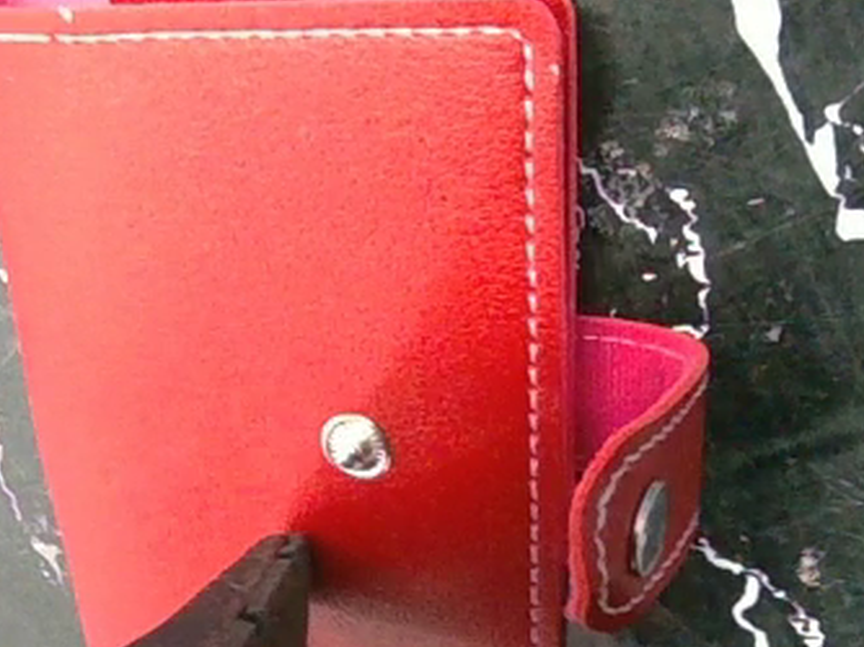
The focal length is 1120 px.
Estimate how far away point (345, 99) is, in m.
0.116
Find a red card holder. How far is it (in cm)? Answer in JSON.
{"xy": [280, 148], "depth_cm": 12.1}
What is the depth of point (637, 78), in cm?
12.8
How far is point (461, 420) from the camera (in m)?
0.130
